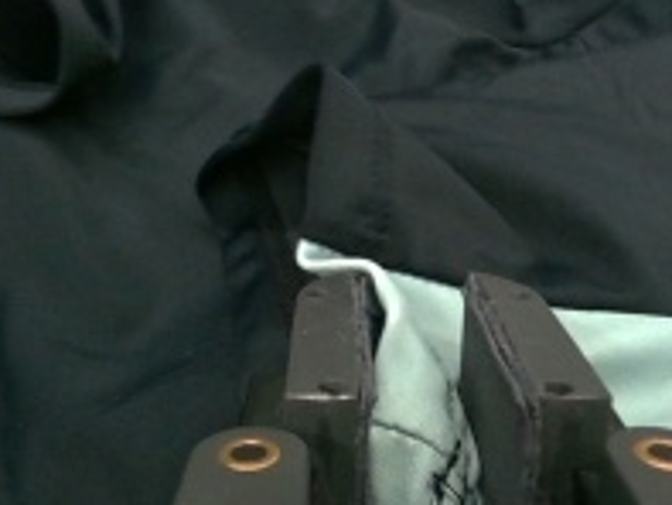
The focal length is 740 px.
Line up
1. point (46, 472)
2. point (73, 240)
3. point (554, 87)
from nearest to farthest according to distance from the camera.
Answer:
point (46, 472) → point (73, 240) → point (554, 87)

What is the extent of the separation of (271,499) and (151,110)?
14.7 cm

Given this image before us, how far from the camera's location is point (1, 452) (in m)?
0.14

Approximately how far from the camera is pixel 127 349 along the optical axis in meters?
0.15

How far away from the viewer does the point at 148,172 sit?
17.7cm

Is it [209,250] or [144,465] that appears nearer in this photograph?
[144,465]

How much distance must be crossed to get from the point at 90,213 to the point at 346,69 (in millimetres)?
77

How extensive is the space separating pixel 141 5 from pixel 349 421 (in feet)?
0.58

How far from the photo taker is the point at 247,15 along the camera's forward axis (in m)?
0.21

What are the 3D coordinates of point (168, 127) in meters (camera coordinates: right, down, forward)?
(-0.042, -0.031, 0.187)

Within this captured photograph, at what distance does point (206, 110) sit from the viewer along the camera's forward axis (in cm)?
19.2

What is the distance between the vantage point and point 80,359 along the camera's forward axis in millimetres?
152

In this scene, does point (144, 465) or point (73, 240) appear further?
point (73, 240)

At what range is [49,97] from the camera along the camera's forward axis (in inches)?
6.42

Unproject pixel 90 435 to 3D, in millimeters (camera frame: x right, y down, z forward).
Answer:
(-47, 35, 142)

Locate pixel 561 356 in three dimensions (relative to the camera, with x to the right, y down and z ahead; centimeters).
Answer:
(2.5, 1.2, 8.2)

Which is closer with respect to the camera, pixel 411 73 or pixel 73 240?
pixel 73 240

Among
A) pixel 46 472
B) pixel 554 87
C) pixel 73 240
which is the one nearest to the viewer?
pixel 46 472

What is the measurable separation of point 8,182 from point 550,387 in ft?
0.42

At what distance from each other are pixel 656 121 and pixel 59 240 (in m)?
0.14

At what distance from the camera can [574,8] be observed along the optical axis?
218 millimetres

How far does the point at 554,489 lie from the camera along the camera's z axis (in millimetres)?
75
